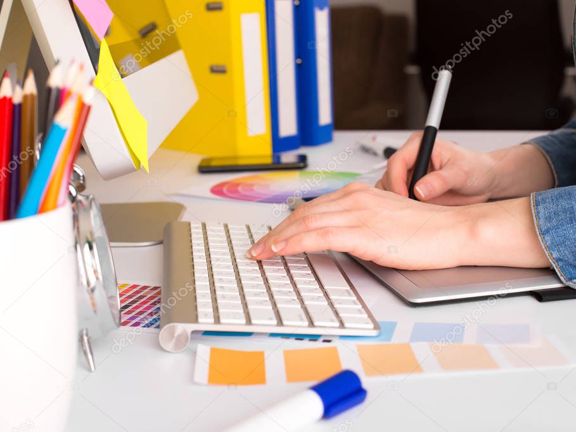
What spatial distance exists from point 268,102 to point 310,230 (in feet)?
2.12

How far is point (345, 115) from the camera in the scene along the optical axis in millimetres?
2817

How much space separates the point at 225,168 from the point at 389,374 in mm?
746

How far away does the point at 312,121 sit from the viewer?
4.39 ft

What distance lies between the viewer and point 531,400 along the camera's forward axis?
433mm

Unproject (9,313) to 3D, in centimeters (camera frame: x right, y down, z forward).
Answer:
(-15, 5, 33)

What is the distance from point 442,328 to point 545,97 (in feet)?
7.73

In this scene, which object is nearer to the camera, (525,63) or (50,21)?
(50,21)

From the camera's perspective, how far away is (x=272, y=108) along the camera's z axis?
1.26 meters

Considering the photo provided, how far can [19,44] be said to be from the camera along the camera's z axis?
681 millimetres

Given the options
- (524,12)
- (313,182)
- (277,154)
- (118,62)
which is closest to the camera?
(118,62)

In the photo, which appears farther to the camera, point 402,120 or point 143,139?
point 402,120

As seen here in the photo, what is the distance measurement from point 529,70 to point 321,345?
2.41 m

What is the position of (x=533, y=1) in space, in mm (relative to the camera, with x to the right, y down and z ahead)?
(986, -861, 2550)

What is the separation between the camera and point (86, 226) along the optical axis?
1.51 feet

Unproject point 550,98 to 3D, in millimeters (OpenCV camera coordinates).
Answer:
(1081, -483, 2614)

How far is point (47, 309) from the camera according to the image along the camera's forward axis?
14.0 inches

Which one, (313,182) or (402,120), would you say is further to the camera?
(402,120)

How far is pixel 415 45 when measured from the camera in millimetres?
2698

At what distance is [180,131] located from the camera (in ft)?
4.38

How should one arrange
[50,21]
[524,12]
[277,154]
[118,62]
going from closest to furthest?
1. [50,21]
2. [118,62]
3. [277,154]
4. [524,12]

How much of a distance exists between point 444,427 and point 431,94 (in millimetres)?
2425
